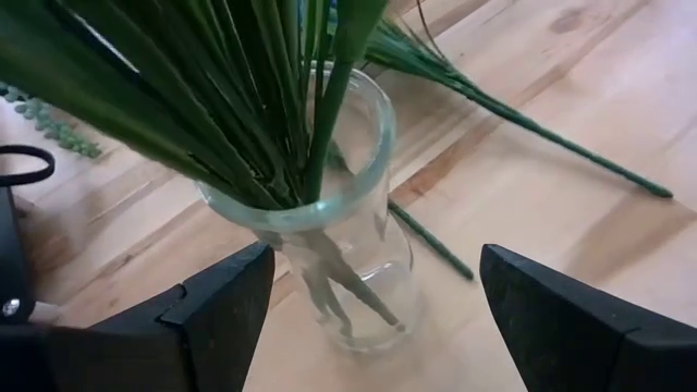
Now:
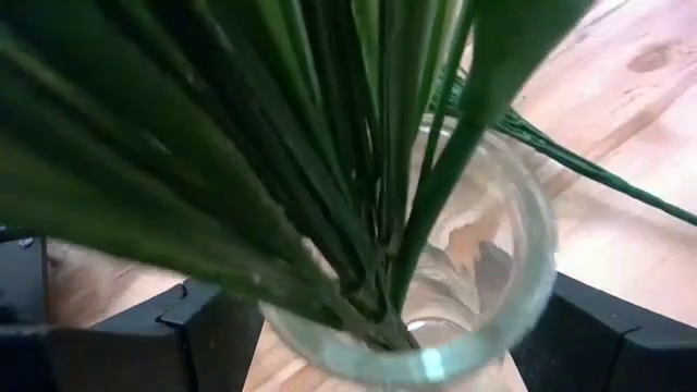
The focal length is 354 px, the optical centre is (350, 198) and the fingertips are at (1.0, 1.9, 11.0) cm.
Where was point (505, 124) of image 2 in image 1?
[443, 76]
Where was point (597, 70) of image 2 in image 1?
[525, 31]
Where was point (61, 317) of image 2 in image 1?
[37, 261]
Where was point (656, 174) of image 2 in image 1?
[562, 118]
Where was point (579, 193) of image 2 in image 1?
[502, 135]
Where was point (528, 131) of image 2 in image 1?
[460, 81]
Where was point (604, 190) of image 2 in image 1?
[521, 131]
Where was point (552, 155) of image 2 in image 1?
[480, 102]
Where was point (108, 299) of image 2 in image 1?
[83, 243]
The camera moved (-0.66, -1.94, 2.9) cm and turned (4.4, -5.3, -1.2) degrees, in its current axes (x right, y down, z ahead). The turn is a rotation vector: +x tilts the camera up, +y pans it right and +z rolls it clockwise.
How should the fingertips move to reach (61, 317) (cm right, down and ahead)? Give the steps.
Same point in image 1: (37, 261)
Lens distortion: small
Without the rotation = (37, 261) rotated by (-4.4, 5.3, 1.2) degrees = (86, 278)
Shift in y = 278 - 317 = -39 px
Pixels from centre = 278 - 198 = 80 px
Depth = (focal length * move down - pixels from centre * move ahead) / shift = (354 * (-1.94) - 80 * 2.9) / (-39) = (-686.76 - 232) / (-39) = -918.76 / (-39) = 23.6 cm
Right of the camera ~ -19.6 cm
Down from the camera ~ 8.0 cm
Offset = (right, down, depth) - fingertips = (-19.6, 8.0, 23.6) - (1.0, 1.9, 11.0) = (-20.6, 6.1, 12.6) cm
Would closing now pinch that exact spot? no
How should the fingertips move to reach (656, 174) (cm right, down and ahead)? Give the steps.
Same point in image 1: (562, 118)
Lens distortion: small
Without the rotation = (562, 118) rotated by (-4.4, 5.3, 1.2) degrees = (607, 147)
Shift in x = 607 - 656 = -49 px
Pixels from centre = 607 - 350 = 257 px
Depth = (focal length * move right - pixels from centre * move ahead) / shift = (354 * (-0.66) - 257 * 2.9) / (-49) = (-233.64 - 745.3) / (-49) = -978.94 / (-49) = 20.0 cm
Right of the camera ~ 17.5 cm
Down from the camera ~ -1.4 cm
Offset = (right, down, depth) - fingertips = (17.5, -1.4, 20.0) - (1.0, 1.9, 11.0) = (16.5, -3.3, 9.0) cm
Would closing now pinch that exact spot? no
